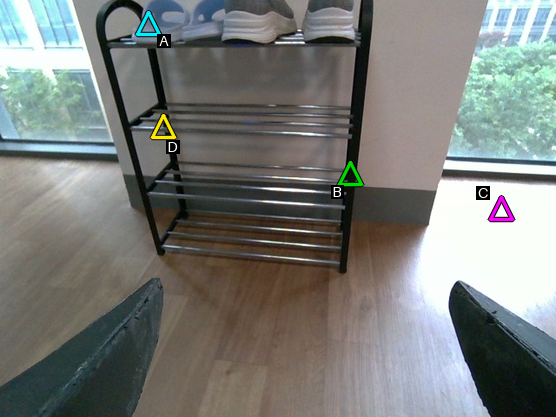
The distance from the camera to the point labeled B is 74.3 centimetres.
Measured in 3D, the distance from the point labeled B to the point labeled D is 51.8 centimetres.
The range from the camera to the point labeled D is 92.3 centimetres.
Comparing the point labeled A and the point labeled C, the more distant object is the point labeled C.
